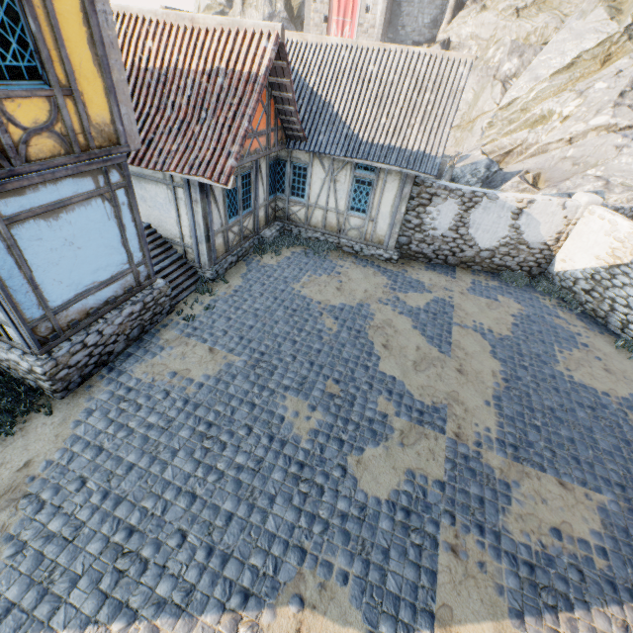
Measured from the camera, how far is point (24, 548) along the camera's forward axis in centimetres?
457

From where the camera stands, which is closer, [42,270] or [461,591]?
[461,591]

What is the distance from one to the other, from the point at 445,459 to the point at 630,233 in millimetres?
9597

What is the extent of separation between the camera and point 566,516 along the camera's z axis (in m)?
5.73

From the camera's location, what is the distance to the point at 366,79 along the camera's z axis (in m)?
10.6

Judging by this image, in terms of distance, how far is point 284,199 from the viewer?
12.6 metres

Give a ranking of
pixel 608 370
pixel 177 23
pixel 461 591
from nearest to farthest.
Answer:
pixel 461 591 → pixel 177 23 → pixel 608 370

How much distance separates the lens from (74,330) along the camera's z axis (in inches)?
254

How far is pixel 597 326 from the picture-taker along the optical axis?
1054cm

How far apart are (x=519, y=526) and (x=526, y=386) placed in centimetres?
369

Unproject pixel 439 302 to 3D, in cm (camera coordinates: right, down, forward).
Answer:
(415, -48, 1066)

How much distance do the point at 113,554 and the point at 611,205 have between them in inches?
656

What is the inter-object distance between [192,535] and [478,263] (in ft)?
41.5

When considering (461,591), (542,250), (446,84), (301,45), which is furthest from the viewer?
(542,250)

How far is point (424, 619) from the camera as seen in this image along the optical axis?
4445 mm

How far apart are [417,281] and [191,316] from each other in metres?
7.79

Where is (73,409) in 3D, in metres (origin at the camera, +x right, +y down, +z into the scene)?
(-4.82, 1.86, 6.29)

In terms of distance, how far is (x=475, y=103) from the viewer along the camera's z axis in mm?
28594

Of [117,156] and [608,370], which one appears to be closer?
[117,156]

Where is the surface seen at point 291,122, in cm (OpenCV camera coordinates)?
(-81, -622, 1012)

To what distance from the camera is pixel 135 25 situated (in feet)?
27.2

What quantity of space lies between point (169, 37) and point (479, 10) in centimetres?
3790

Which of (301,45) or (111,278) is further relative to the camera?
(301,45)
